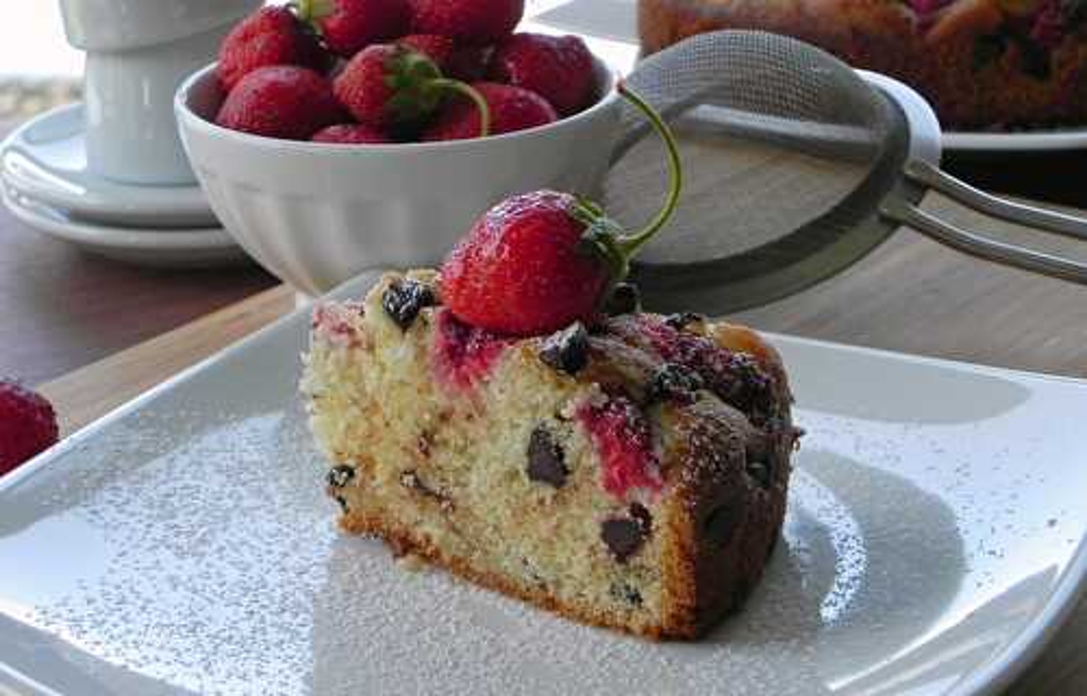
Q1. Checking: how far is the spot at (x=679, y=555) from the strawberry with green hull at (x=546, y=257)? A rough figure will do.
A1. 0.07m

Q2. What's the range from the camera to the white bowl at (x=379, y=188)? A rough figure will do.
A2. 0.63m

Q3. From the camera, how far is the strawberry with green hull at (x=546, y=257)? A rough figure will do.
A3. 0.51m

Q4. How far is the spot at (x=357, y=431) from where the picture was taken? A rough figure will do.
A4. 0.55m

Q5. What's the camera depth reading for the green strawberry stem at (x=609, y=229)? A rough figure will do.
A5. 0.52m

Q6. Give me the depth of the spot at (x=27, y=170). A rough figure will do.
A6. 0.76m

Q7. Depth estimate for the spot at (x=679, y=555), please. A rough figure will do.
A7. 0.50m

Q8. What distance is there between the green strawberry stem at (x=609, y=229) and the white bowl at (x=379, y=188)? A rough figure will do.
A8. 0.13m

